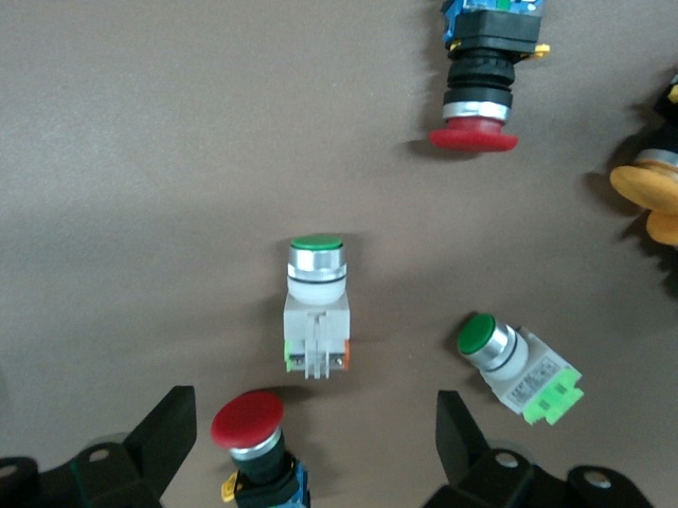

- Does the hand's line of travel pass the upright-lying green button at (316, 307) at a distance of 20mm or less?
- no
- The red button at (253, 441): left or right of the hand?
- From what I can see, left.
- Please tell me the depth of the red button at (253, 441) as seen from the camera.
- Around 202mm.
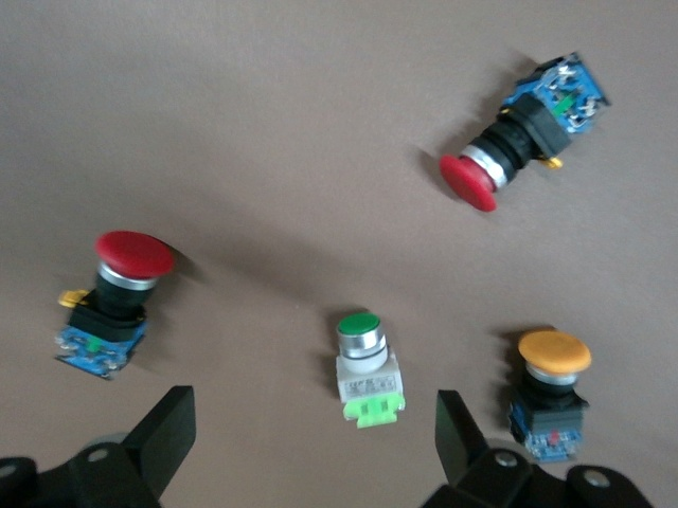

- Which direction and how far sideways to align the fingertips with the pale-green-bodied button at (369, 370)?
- Maybe 25mm to the right.
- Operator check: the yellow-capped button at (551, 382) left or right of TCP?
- Right, as far as I can tell.
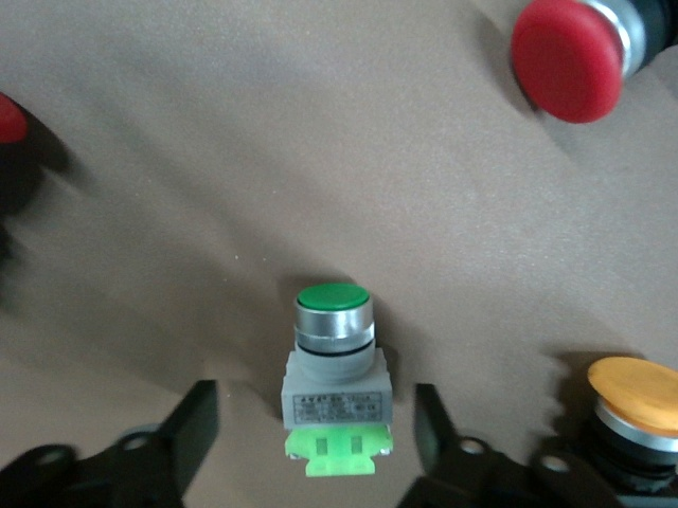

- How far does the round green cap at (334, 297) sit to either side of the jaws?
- Roughly 8mm to the right.
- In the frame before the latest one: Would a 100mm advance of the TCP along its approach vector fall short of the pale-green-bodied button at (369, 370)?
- no
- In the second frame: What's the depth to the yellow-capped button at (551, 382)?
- Close to 238mm.
